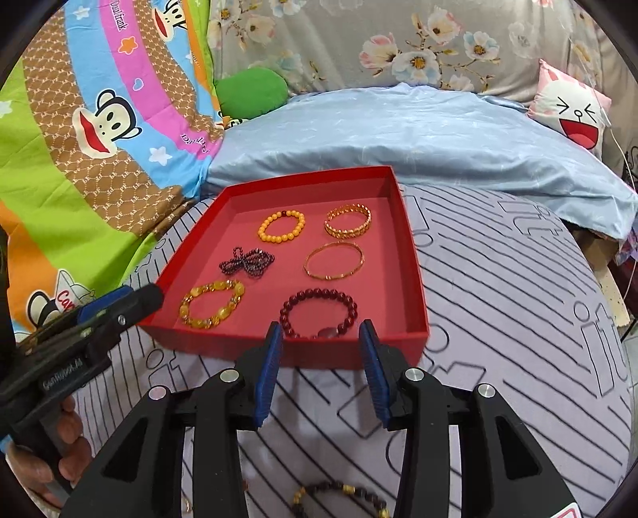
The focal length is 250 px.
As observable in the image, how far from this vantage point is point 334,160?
422 millimetres

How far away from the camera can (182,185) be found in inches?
17.30

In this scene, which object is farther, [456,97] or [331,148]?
[456,97]

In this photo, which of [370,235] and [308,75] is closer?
[370,235]

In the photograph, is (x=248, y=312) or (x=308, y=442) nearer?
(x=308, y=442)

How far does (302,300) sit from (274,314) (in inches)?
1.14

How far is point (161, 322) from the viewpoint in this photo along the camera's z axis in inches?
8.23

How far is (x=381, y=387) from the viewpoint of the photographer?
0.247ft

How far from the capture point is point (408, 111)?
57.1 cm

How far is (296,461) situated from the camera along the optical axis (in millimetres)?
127

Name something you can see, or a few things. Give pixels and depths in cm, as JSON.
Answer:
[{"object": "striped sheet", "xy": [498, 318], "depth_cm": 16.6}]

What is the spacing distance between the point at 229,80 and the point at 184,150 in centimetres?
61.3

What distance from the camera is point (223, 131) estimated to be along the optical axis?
652 mm

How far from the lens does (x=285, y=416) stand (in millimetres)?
152

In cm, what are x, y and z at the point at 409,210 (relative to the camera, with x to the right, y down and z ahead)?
(11.2, -7.2, 29.1)

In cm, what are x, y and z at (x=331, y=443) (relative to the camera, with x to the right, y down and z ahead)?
(0.8, 11.5, 13.3)

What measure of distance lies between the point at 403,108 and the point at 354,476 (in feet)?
2.704

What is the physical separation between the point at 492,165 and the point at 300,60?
99.5 centimetres
